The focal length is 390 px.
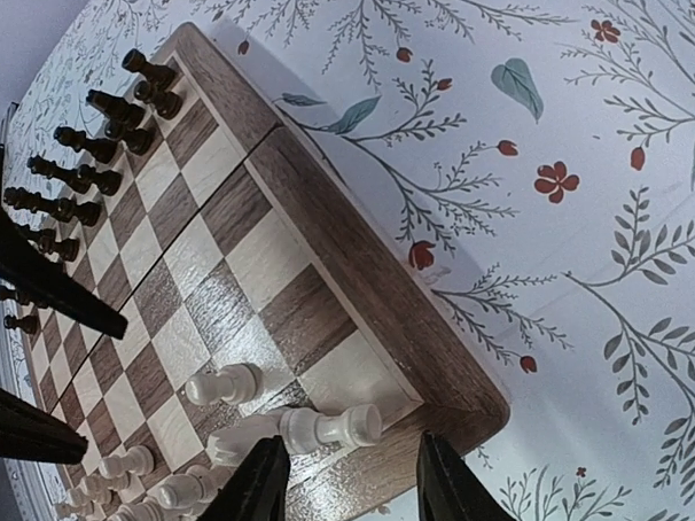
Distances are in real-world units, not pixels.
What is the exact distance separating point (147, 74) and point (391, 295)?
190 millimetres

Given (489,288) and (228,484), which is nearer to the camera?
(228,484)

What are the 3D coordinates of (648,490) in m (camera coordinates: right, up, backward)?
(0.112, -0.086, -0.098)

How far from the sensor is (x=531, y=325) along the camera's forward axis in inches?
5.09

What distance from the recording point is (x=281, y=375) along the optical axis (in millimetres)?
140

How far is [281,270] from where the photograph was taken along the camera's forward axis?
14.6cm

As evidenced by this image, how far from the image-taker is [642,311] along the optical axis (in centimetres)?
11.2

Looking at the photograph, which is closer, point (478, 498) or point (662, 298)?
point (478, 498)

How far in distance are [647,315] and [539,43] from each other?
0.399 feet

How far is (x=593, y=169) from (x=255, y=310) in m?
0.142

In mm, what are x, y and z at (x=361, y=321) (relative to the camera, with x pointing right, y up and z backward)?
(5, -21, -130)

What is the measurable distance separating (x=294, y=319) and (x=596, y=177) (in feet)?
0.415

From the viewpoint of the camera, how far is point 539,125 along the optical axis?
0.137 metres

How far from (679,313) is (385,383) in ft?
0.364

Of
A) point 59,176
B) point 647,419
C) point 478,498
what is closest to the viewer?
point 478,498

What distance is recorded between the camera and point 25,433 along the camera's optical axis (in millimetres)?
61

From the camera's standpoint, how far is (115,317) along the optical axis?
0.274 feet

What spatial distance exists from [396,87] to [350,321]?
10.8 centimetres

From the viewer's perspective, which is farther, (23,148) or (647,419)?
(23,148)

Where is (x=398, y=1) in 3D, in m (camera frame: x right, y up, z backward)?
(0.027, 0.136, -0.174)

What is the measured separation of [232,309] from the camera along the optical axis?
15.3 cm

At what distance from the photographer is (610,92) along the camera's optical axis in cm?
12.5

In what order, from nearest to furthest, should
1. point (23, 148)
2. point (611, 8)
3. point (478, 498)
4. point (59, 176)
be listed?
point (478, 498) < point (611, 8) < point (59, 176) < point (23, 148)
